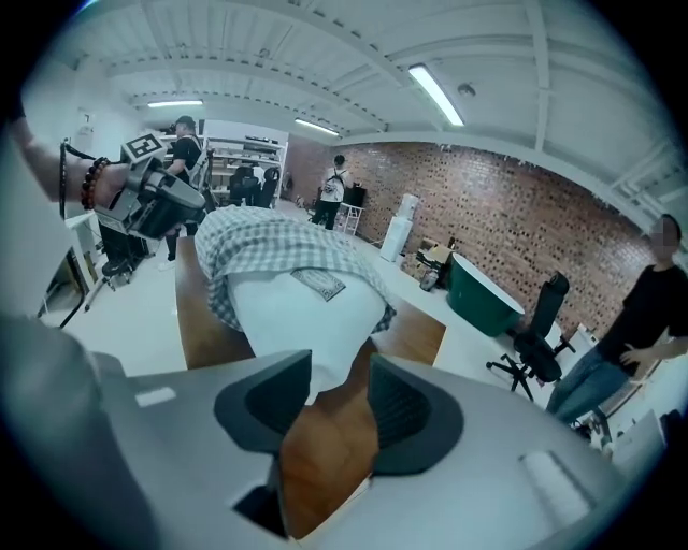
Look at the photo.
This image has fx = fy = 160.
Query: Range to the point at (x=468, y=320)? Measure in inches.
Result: 77.5
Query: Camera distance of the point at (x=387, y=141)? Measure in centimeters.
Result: 340.9
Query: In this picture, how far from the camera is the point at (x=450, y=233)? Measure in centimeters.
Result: 262.8
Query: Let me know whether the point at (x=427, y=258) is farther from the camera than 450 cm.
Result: no
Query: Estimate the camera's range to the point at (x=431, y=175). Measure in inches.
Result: 108.7
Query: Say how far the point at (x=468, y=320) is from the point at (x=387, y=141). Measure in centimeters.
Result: 434.5
